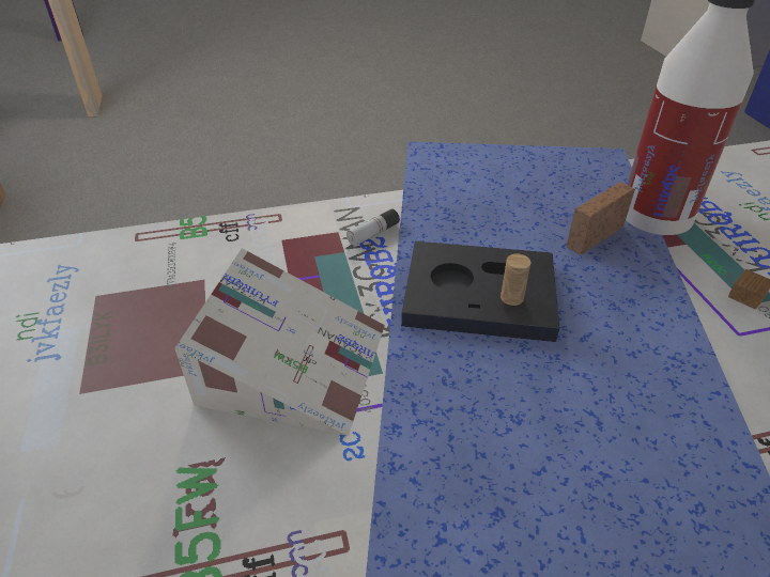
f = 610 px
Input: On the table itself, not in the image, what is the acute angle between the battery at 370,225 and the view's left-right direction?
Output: About 42 degrees
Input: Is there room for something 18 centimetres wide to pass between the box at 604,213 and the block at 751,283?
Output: No
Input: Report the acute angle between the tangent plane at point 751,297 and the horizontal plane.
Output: About 89 degrees
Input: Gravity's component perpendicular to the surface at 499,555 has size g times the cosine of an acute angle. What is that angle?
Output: About 0 degrees
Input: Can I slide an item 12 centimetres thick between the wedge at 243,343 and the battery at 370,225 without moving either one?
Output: No
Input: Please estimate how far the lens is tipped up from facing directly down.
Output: About 49 degrees
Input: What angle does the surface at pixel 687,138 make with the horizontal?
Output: About 90 degrees
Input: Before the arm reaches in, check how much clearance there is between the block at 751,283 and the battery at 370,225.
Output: About 27 centimetres
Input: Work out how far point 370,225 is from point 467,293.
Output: About 12 centimetres
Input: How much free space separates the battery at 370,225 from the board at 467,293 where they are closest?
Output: About 4 centimetres
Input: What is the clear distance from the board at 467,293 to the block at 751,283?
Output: About 13 centimetres
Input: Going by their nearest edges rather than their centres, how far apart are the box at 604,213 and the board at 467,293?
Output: About 3 centimetres
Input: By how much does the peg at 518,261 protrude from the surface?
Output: About 3 centimetres
